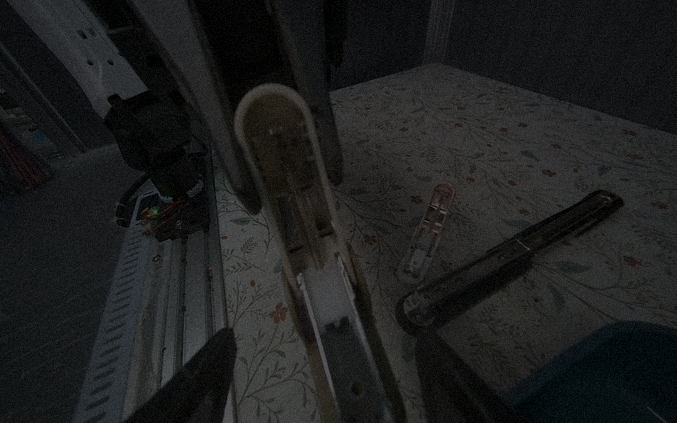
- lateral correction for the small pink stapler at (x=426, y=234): right
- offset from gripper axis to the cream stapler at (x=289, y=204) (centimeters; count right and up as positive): -1, +5
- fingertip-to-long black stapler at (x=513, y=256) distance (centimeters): 23
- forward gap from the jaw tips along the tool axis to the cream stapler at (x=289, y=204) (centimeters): 1
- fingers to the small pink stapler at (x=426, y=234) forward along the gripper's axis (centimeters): 16
